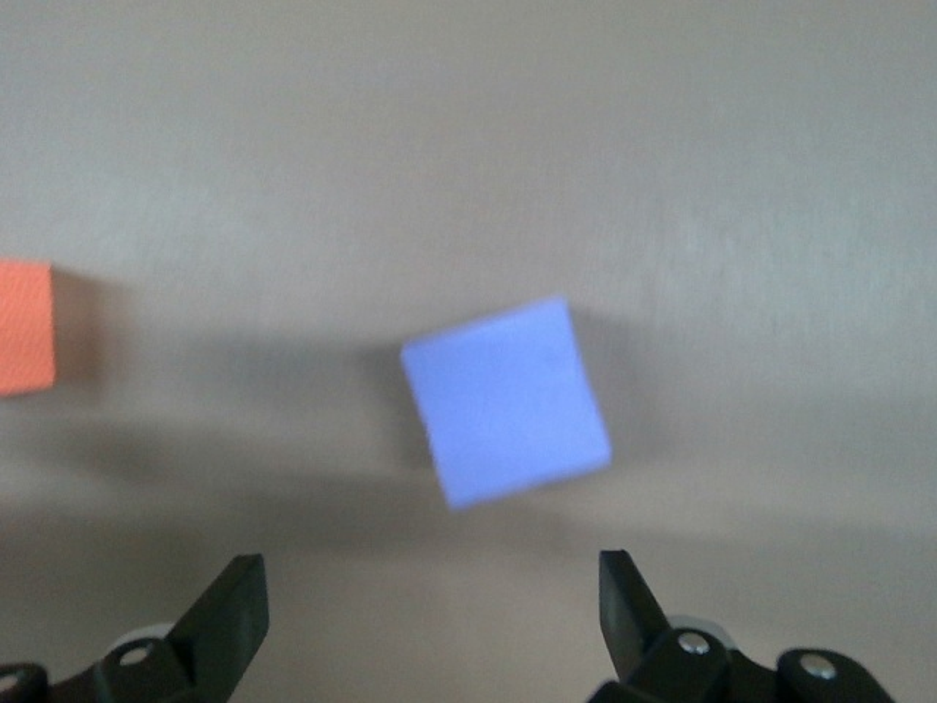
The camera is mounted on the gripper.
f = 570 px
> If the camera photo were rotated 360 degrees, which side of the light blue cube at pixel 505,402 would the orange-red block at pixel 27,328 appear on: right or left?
left
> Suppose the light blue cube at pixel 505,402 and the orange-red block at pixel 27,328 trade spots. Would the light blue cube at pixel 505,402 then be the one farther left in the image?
yes
